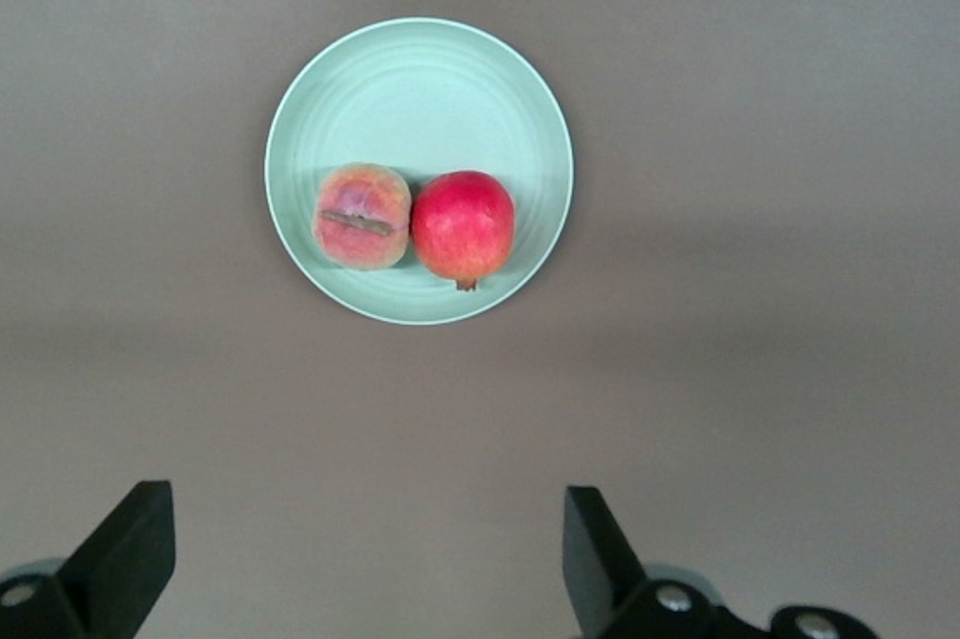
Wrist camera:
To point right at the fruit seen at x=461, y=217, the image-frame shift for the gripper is up.
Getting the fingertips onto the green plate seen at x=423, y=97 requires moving 0.7 in right, 5.5 in up and 13.6 in forward.
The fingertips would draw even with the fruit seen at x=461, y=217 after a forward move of 11.6 in.
